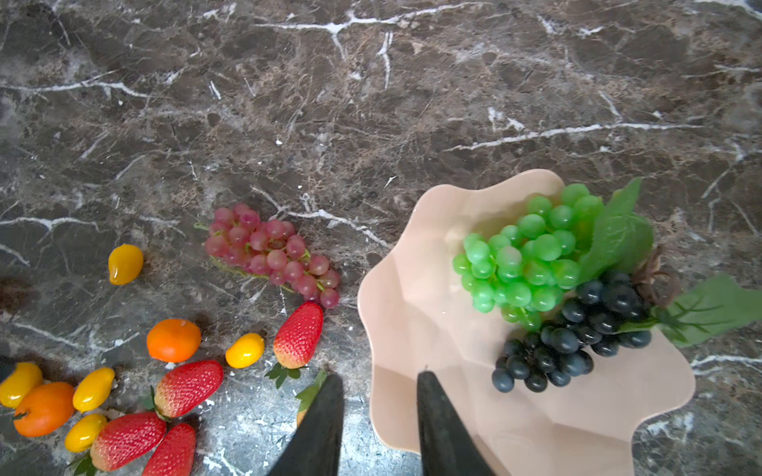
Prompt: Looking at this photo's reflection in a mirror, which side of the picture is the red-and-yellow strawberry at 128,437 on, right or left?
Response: Right.

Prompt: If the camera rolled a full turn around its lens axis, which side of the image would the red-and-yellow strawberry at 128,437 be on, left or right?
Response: Left.

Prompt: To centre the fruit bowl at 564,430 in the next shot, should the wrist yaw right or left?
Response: Right.

